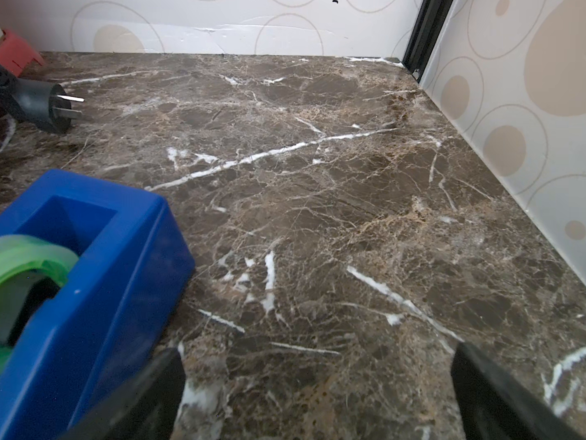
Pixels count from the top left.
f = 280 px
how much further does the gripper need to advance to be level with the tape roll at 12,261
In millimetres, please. 11
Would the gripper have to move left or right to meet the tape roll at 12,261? left
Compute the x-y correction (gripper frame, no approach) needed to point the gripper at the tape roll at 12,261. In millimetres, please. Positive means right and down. [-102, -30]
